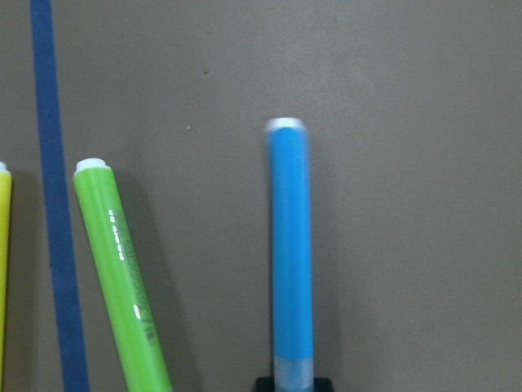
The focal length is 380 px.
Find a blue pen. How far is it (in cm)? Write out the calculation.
Location: (287, 135)
Endpoints: (272, 255), (310, 254)
Span in pixels = √((310 - 272)² + (255 - 254)²) = 38 px
Physical span ≈ 1.5 cm
Distance = focal length × physical span / span in pixels = 380 × 1.5 / 38 = 15.0 cm
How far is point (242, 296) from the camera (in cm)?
15.9
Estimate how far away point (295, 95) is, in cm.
17.8
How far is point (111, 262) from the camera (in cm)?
14.6
